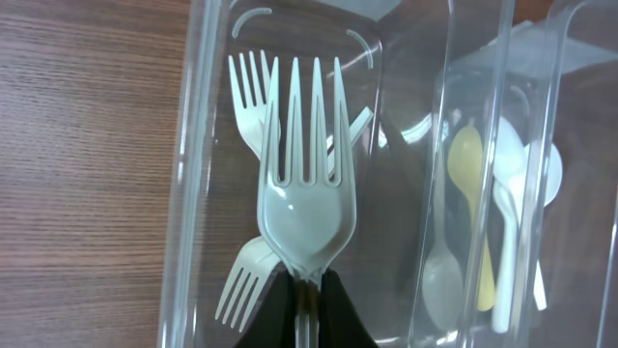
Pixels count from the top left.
Question: Compare point (103, 48) with point (528, 156): which one is closer to the camera?
Answer: point (103, 48)

Question: Which sits further from the lens, point (326, 214) or point (568, 268)?
Answer: point (568, 268)

Question: Point (32, 82) vs point (514, 172): is the first one farther from the camera?
Answer: no

Question: Not the pixel distance, the real one: how far is point (103, 48) from point (382, 298) in cm? Just the number.
Answer: 25.3

